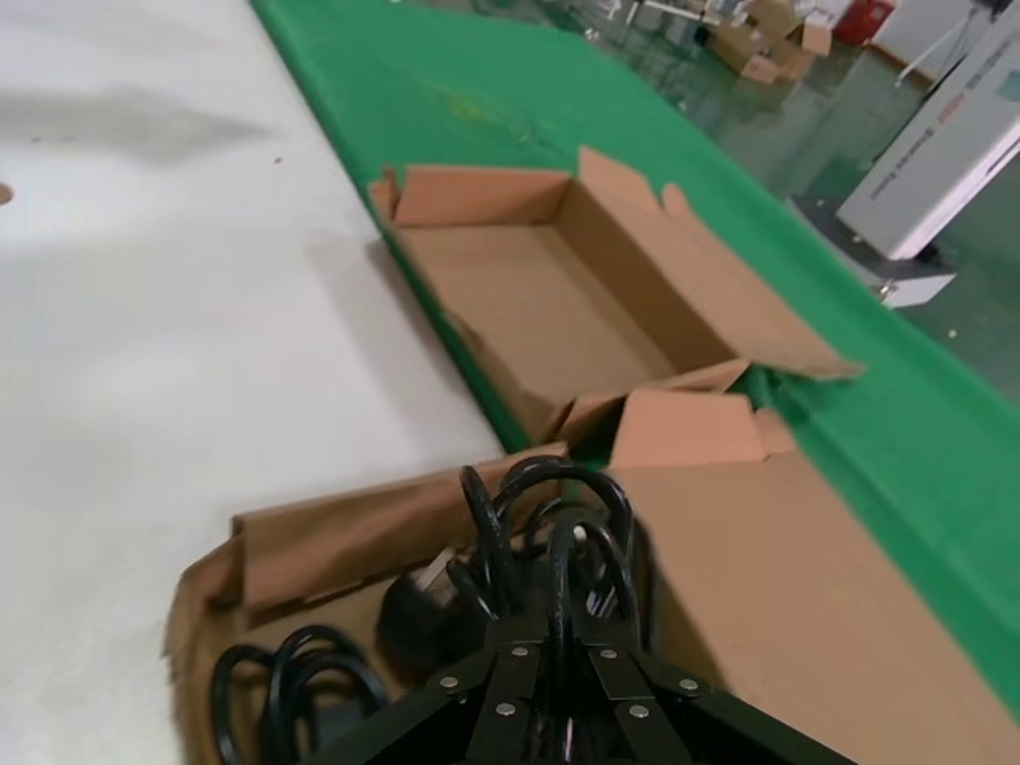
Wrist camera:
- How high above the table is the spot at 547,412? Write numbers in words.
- five centimetres
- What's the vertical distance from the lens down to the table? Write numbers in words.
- thirty-one centimetres
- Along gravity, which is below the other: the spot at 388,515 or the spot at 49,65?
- the spot at 49,65
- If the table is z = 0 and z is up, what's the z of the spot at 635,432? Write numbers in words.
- five centimetres
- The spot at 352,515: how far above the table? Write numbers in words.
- five centimetres
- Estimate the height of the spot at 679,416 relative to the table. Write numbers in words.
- five centimetres
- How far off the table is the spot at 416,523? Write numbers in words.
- four centimetres
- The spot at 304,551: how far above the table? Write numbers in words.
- four centimetres
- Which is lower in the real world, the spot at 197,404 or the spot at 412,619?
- the spot at 197,404
